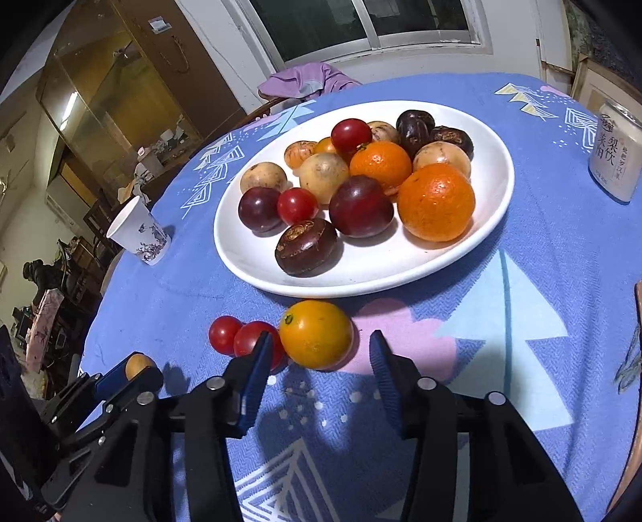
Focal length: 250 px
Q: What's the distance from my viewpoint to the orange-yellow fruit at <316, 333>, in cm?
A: Somewhere near 11.3 centimetres.
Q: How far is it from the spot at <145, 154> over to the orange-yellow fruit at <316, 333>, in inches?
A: ~52.4 inches
